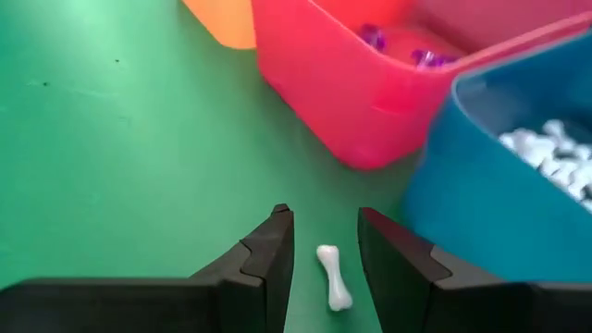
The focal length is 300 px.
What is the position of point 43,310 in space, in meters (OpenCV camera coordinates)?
(-0.030, 0.017, 0.035)

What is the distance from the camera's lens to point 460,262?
0.210 ft

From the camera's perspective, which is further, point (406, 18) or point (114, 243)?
point (406, 18)

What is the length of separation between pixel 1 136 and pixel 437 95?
20.5 cm

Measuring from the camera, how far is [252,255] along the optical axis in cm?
6.8

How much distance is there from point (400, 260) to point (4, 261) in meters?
0.145

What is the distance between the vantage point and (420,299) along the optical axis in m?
0.063

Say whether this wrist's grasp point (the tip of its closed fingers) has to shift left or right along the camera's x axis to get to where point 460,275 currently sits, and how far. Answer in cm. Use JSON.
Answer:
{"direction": "right", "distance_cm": 2.2}

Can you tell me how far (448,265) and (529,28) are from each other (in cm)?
22.3

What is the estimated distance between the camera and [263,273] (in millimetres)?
61

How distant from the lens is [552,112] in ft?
0.653

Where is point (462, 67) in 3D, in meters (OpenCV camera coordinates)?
(0.062, -0.038, 0.112)

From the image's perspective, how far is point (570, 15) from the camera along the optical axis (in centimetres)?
18.7

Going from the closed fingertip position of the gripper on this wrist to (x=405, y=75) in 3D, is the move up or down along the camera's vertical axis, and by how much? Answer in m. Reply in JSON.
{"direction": "up", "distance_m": 0.050}

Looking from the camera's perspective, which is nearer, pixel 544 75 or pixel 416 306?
pixel 416 306

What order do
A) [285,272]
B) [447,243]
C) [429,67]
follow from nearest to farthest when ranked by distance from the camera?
1. [285,272]
2. [447,243]
3. [429,67]

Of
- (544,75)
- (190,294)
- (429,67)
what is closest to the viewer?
(190,294)

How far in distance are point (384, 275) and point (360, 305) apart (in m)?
0.050

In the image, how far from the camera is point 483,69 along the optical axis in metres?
0.110

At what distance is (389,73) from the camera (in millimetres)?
105

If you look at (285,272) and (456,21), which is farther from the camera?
(456,21)

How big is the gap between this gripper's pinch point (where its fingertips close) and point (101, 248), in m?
0.094

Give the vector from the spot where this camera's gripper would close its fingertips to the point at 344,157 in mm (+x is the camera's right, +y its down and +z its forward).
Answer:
(14, -24, 51)

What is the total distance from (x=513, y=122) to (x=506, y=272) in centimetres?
11.9

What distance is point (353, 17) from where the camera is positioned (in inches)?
8.97

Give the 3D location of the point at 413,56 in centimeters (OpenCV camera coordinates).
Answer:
(8.9, -8.6, 23.1)

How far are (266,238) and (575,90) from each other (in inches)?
9.00
